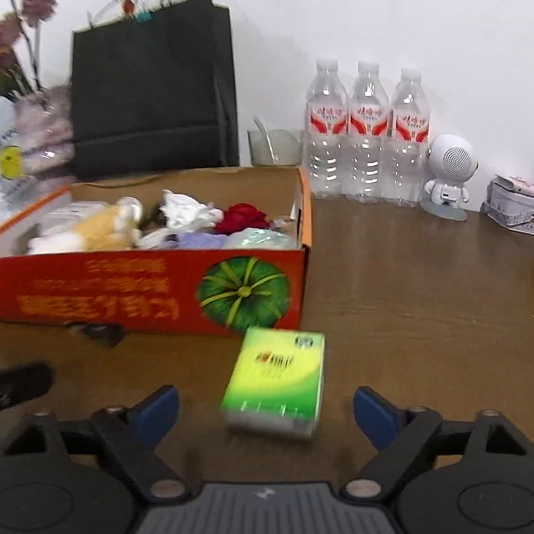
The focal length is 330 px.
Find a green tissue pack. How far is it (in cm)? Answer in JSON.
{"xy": [276, 379], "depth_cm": 17.5}
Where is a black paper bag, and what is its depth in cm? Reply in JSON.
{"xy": [154, 87], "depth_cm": 36.5}
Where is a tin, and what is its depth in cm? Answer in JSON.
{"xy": [518, 204], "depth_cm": 40.3}
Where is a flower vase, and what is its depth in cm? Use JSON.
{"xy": [37, 128], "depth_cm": 39.0}
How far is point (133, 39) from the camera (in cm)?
32.6
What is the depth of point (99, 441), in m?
0.074
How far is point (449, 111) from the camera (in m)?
0.408
